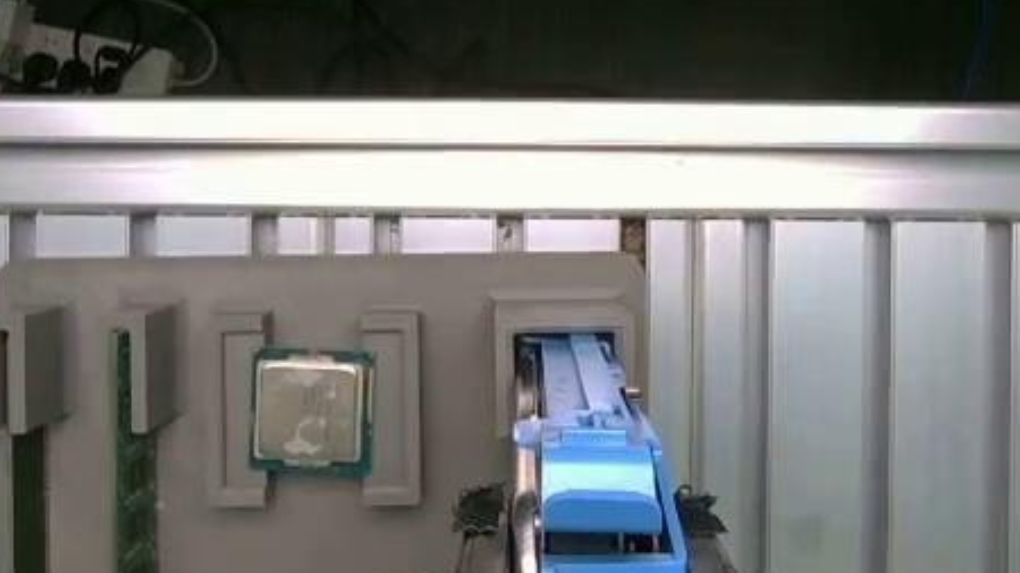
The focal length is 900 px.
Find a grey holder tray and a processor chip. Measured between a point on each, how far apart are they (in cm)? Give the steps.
Grey holder tray: pixel (452, 309), depth ≈ 28.1 cm
Processor chip: pixel (309, 411), depth ≈ 26.9 cm
Gap across the image ≈ 5.1 cm
Depth gap = 28.1 - 26.9 = 1.2 cm
Total distance = √(gap across the image² + depth gap²) = √(5.1² + 1.2²) = 5.2 cm
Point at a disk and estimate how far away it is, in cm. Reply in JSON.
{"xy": [597, 522], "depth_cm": 13.3}
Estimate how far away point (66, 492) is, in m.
0.281
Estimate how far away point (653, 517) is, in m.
0.133
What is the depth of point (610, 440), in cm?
15.0
